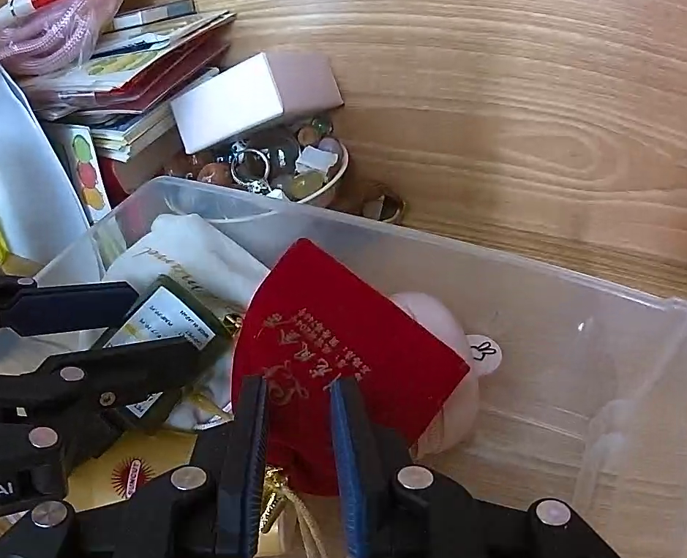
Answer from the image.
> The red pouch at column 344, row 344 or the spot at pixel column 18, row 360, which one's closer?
The red pouch at column 344, row 344
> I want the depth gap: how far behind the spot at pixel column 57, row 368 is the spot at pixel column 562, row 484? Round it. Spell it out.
Five centimetres
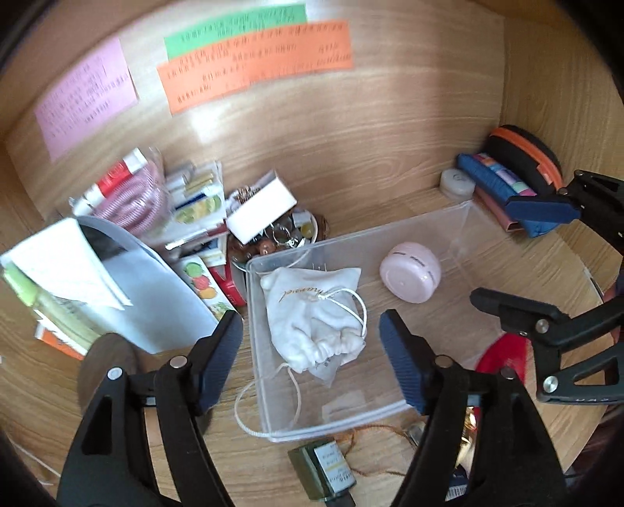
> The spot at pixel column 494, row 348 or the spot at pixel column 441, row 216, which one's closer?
The spot at pixel column 494, row 348
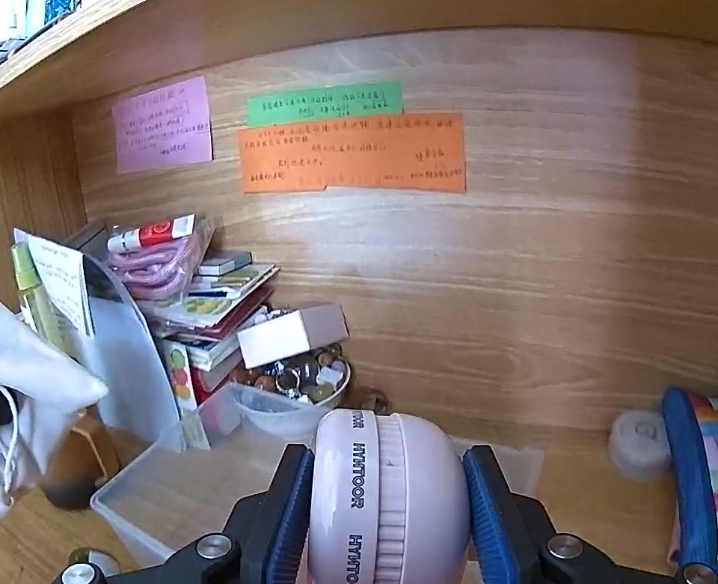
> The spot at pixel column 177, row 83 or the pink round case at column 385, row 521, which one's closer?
The pink round case at column 385, row 521
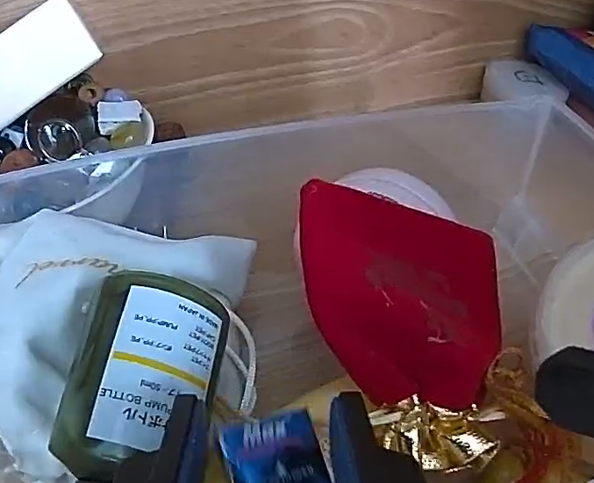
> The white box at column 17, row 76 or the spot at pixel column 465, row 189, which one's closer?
The white box at column 17, row 76
